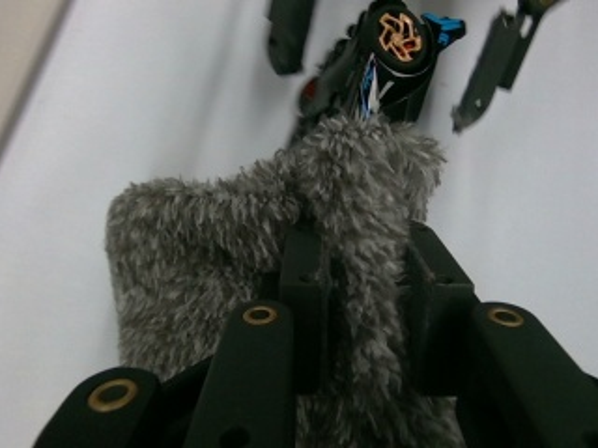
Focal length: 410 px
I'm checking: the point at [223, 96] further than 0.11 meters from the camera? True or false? True
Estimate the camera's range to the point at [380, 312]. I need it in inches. 3.2 inches
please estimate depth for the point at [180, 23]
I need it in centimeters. 21.4 centimeters
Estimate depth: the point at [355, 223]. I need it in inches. 3.5 inches
